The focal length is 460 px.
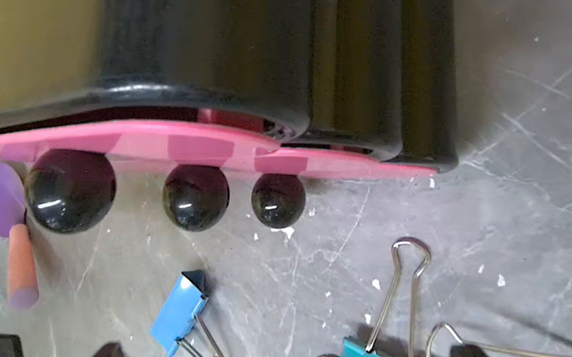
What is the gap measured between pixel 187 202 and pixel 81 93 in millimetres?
105

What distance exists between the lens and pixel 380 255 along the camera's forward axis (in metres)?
0.263

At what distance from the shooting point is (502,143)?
0.227 m

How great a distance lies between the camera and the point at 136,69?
0.331 feet

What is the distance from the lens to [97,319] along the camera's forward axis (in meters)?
0.419

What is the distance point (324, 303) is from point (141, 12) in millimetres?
214

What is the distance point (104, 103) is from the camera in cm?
10.6

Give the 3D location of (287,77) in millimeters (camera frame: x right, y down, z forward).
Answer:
(0, -25, 119)

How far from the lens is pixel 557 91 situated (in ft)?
0.700

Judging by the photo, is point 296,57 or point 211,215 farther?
point 211,215

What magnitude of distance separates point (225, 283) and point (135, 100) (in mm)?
242

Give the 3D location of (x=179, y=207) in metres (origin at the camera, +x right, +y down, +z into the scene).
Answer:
(-0.048, 0.011, 0.211)

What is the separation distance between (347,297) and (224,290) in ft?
0.316

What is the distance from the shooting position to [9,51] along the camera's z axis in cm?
13.7

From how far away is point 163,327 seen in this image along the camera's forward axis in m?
0.341

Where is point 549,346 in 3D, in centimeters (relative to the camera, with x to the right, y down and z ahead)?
(11.3, 6.6, 21.4)

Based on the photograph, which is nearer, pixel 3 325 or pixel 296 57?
pixel 296 57

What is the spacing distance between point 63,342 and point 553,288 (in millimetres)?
409

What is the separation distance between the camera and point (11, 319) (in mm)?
514

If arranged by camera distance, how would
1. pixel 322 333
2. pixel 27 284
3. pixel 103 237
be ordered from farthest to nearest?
pixel 27 284 → pixel 103 237 → pixel 322 333

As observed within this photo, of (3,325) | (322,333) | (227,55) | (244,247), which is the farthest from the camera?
(3,325)

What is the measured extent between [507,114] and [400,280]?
0.096 m

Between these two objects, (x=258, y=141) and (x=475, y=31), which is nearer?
(x=258, y=141)
